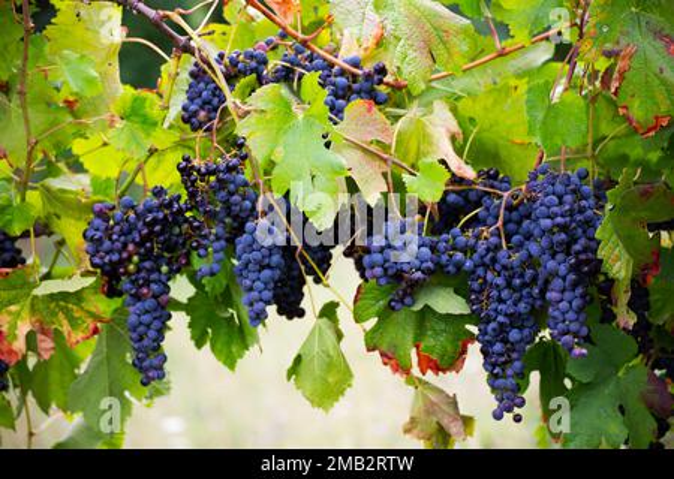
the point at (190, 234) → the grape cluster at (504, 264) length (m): 0.30
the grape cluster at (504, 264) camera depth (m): 1.31
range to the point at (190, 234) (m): 1.38
